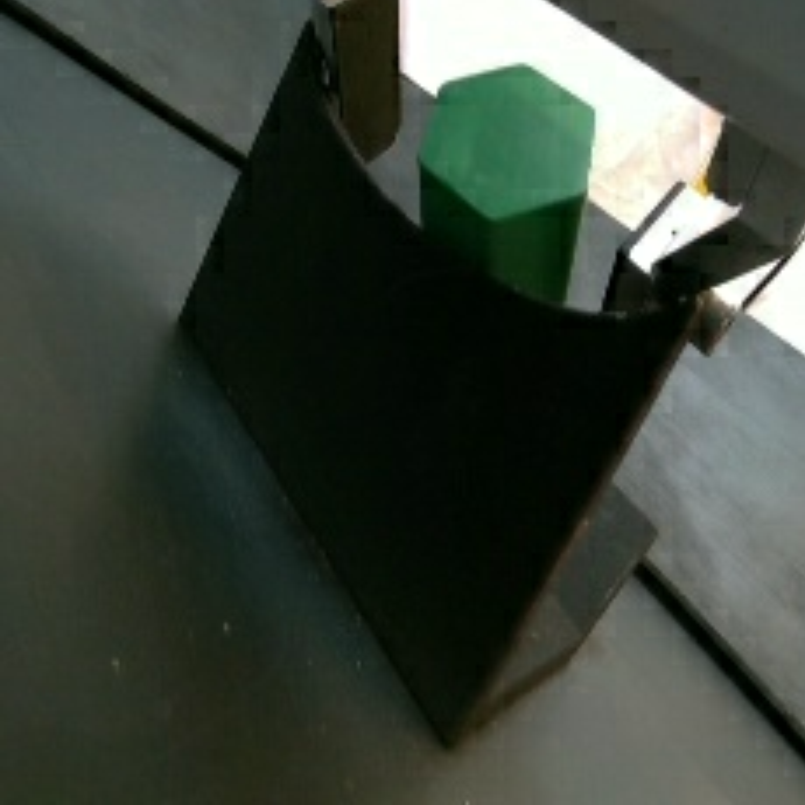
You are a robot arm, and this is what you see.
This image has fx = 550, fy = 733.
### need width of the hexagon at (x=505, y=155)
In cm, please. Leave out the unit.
3.5

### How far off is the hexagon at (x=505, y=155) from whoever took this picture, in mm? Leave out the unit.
116

